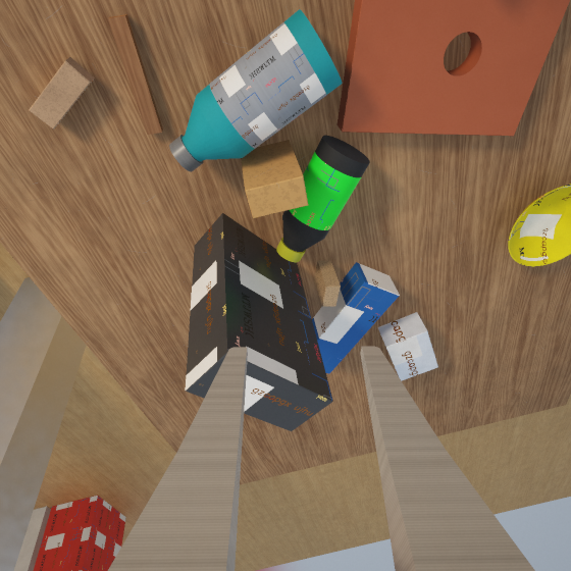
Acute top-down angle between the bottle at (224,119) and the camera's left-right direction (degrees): 34
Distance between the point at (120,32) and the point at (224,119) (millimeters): 107
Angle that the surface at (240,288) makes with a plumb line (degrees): 0
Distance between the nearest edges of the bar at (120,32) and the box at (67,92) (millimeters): 29
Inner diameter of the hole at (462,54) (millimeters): 34
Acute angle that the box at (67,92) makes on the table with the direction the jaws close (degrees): 41
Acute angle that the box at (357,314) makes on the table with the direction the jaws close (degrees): 61
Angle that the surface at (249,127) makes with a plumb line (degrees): 78
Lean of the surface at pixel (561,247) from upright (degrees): 45
